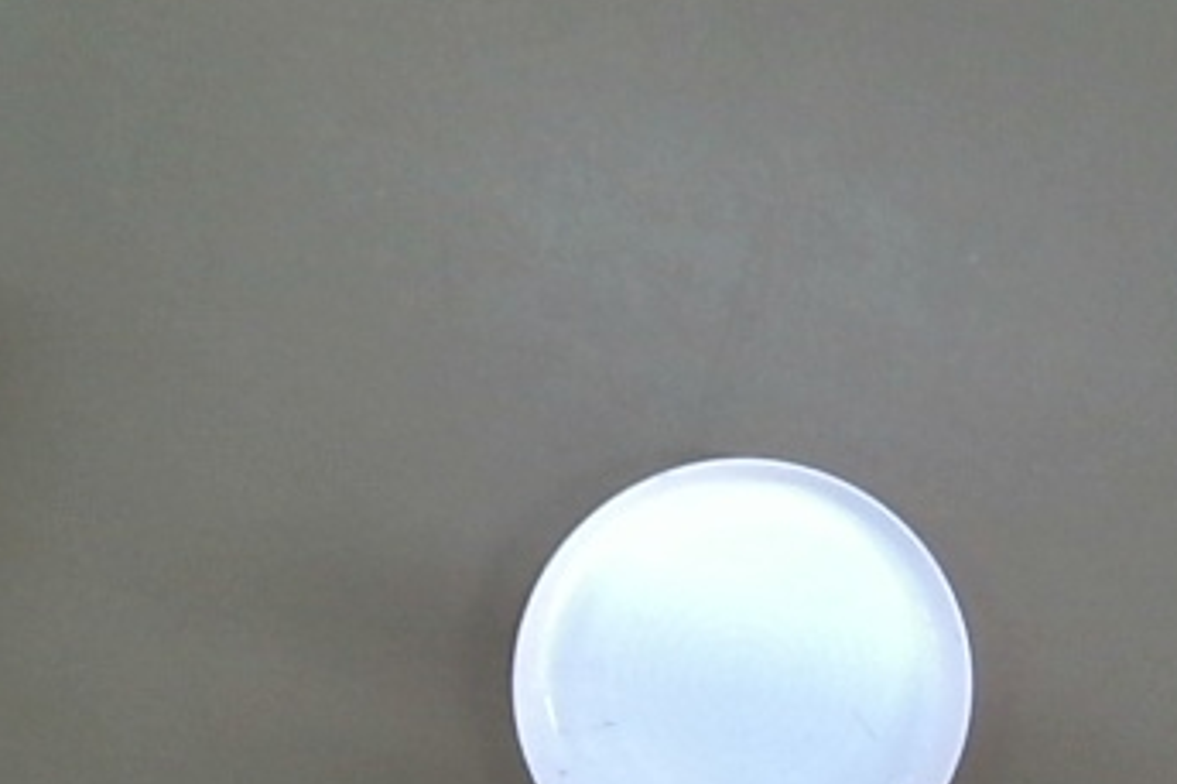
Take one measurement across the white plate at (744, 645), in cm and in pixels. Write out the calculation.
True span ≈ 18.5 cm
Edges: (514, 684), (969, 684)
Apparent span = 969 − 514 = 455 px
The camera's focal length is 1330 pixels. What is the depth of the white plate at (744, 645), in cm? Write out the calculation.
Depth = focal length × true span ÷ apparent span = 1330 × 18.5 ÷ 455 = 54.1 cm
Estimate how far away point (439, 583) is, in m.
0.551
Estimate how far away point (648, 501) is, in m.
0.533
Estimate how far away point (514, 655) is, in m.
0.537
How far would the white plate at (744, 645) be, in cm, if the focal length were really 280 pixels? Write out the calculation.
Depth = focal length × true span ÷ apparent span = 280 × 18.5 ÷ 455 = 11.4 cm
